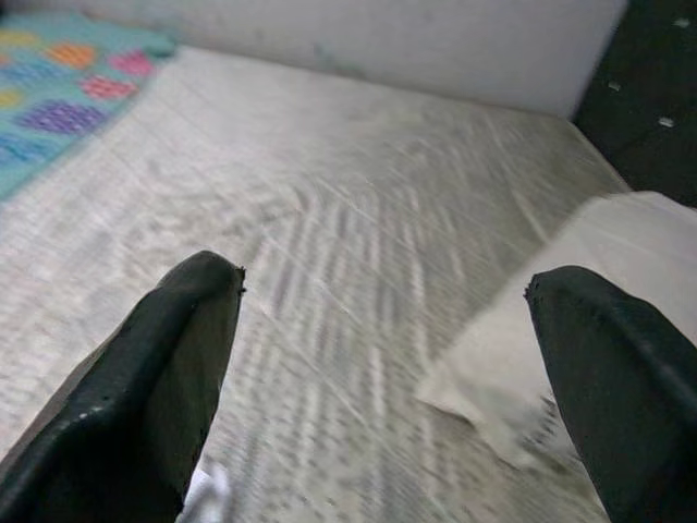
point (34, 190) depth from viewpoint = 69.8 cm
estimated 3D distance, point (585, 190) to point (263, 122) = 76.6 cm
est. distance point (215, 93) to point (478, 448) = 99.2 cm
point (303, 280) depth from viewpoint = 64.0 cm
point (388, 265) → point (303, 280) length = 14.3 cm
